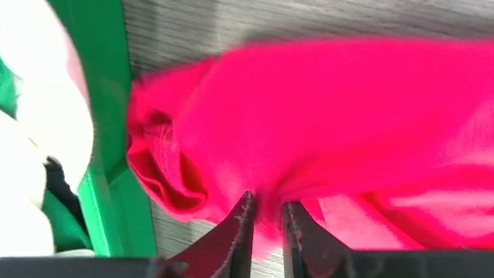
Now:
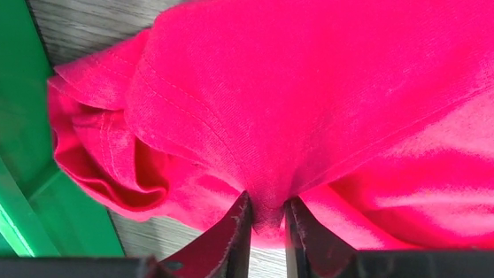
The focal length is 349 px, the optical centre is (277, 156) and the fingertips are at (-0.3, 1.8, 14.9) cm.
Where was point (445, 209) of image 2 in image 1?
[449, 211]
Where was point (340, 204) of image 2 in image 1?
[363, 204]
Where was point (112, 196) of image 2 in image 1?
[163, 196]
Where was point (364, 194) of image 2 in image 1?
[381, 194]
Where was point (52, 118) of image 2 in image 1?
[129, 124]
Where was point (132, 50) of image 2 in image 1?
[196, 76]
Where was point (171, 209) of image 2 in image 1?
[209, 214]
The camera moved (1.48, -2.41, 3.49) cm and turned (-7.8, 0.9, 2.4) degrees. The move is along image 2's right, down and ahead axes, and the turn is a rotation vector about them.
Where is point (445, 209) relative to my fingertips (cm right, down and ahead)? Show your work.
Match in image 1: (449, 211)
Lens distortion: small
Without the rotation = (449, 211) rotated by (7.8, -0.9, -2.4) degrees = (442, 156)
Shift in y = 156 - 209 = -53 px
Pixels from centre = 156 - 156 = 0 px
Depth = (focal length * move down - pixels from centre * move ahead) / shift = (349 * (-2.41) - 0 * 3.49) / (-53) = (-841.09 - 0) / (-53) = -841.09 / (-53) = 15.9 cm
Right of the camera = (x - centre x) * depth / focal length = (445 - 277) * 15.9 / 349 = 7.7 cm
Down from the camera = (y - centre y) * depth / focal length = (209 - 156) * 15.9 / 349 = 2.4 cm
Offset = (right, down, depth) - fingertips = (7.7, 2.4, 15.9) - (-0.3, 1.8, 14.9) = (8.0, 0.6, 1.0) cm
Between the fingers? no
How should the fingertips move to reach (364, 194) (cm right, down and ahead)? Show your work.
Match in image 1: (381, 194)
Lens distortion: small
Without the rotation = (381, 194) rotated by (7.8, -0.9, -2.4) degrees = (375, 142)
Shift in y = 142 - 194 = -52 px
Pixels from centre = 142 - 156 = -14 px
Depth = (focal length * move down - pixels from centre * move ahead) / shift = (349 * (-2.41) - (-14) * 3.49) / (-52) = (-841.09 - (-48.86)) / (-52) = -792.23 / (-52) = 15.2 cm
Right of the camera = (x - centre x) * depth / focal length = (364 - 277) * 15.2 / 349 = 3.8 cm
Down from the camera = (y - centre y) * depth / focal length = (194 - 156) * 15.2 / 349 = 1.7 cm
Offset = (right, down, depth) - fingertips = (3.8, 1.7, 15.2) - (-0.3, 1.8, 14.9) = (4.1, -0.1, 0.3) cm
Between the fingers? maybe
